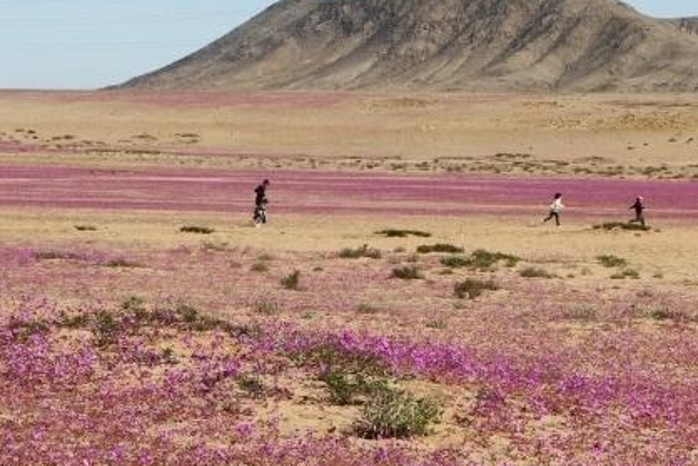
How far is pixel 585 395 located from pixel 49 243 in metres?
24.7

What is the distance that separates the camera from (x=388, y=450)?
12487 millimetres

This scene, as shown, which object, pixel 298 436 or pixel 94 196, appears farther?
pixel 94 196

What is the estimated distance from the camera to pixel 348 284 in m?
29.0

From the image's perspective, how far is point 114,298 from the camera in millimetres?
23180

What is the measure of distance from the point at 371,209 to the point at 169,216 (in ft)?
33.3

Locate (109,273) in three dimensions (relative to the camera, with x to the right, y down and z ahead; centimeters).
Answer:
(-517, 86, 2870)

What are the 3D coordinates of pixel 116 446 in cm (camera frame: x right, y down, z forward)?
(-215, 197, 1232)

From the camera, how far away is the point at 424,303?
24.9 m

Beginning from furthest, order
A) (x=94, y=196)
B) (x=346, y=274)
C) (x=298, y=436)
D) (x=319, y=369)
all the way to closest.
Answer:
(x=94, y=196) → (x=346, y=274) → (x=319, y=369) → (x=298, y=436)

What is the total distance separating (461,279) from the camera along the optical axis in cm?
3038

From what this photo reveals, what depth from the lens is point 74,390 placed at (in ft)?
47.3

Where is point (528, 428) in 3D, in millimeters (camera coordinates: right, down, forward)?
(1831, 1992, 13558)

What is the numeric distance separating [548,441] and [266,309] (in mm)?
8826

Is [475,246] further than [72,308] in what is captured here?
Yes

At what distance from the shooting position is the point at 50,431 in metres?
12.7

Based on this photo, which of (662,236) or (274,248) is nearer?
(274,248)

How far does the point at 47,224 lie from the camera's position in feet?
147

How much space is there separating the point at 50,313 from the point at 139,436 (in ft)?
20.0

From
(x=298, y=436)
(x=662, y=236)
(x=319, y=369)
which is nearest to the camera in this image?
(x=298, y=436)

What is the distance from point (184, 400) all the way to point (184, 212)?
1552 inches

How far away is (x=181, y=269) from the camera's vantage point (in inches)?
1206

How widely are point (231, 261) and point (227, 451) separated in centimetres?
2118
